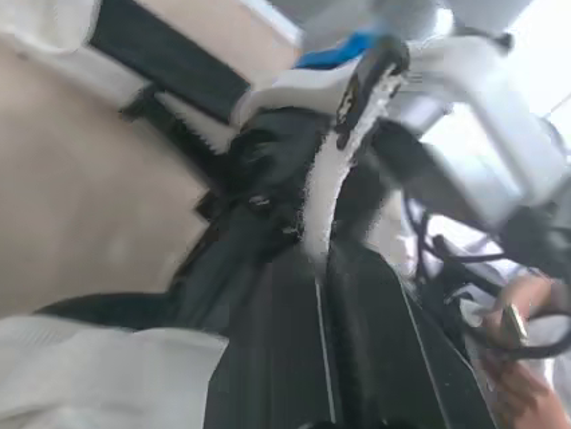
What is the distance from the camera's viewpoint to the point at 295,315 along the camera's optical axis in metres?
0.069

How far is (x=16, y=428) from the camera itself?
9.4cm

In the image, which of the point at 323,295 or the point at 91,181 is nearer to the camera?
the point at 323,295

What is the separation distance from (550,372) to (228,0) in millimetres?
758

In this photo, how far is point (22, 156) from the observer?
21.0cm

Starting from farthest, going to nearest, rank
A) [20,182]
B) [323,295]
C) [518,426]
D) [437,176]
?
1. [518,426]
2. [20,182]
3. [437,176]
4. [323,295]

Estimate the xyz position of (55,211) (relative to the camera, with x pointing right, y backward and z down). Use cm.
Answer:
(-8.8, -20.1, -0.1)

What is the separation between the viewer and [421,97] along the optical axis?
131 millimetres

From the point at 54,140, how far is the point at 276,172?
0.118 meters

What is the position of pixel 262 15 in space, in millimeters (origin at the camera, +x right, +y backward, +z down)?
(-26, -594, -220)

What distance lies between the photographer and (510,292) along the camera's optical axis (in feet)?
3.321

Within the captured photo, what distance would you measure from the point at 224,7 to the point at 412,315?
523 mm

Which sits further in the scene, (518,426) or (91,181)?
(518,426)

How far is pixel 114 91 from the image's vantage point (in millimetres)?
268

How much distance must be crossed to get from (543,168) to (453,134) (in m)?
0.026

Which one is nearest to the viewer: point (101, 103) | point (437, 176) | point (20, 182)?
point (437, 176)

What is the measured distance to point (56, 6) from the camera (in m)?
0.242

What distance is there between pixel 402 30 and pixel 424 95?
0.295 ft

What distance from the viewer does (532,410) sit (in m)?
0.760

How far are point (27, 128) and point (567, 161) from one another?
0.203 meters

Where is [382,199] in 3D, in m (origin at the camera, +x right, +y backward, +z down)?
(0.031, -0.168, -0.005)

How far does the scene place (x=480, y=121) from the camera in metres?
0.130

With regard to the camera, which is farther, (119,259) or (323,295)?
(119,259)
